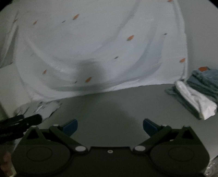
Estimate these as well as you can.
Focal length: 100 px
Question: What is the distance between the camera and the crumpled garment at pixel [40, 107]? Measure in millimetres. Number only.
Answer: 791

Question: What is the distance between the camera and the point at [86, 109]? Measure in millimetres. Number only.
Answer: 690

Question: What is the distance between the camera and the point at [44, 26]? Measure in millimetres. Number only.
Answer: 605

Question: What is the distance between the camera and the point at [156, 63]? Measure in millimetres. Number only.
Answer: 739

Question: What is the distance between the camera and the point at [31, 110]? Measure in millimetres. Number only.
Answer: 743

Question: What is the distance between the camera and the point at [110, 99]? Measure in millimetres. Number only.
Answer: 750

